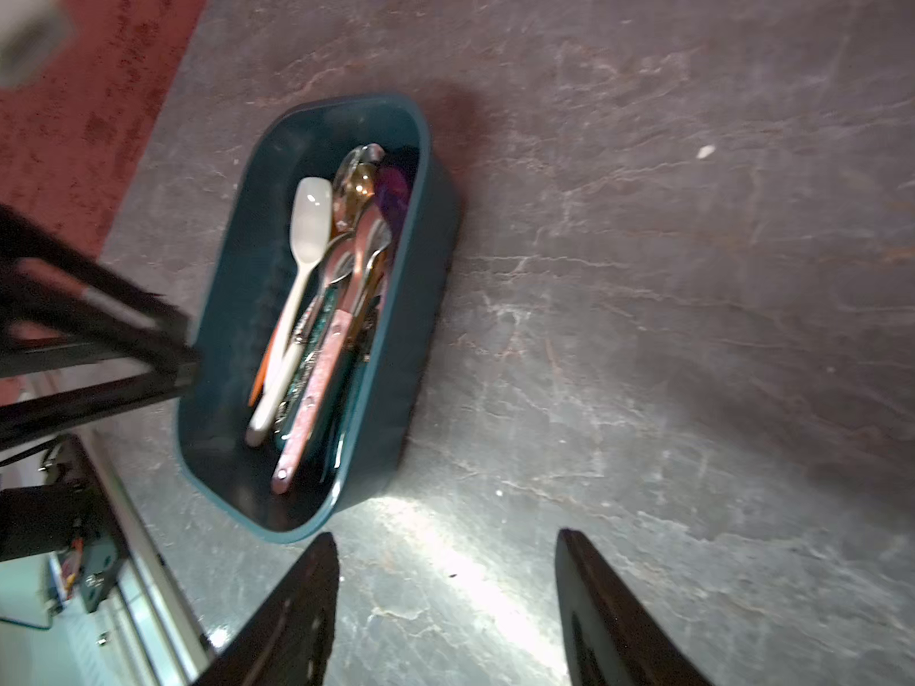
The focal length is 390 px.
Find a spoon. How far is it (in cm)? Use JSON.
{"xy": [339, 254], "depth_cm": 27.1}
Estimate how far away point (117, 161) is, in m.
0.565
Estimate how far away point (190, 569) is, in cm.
32.7
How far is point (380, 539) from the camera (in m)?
0.247
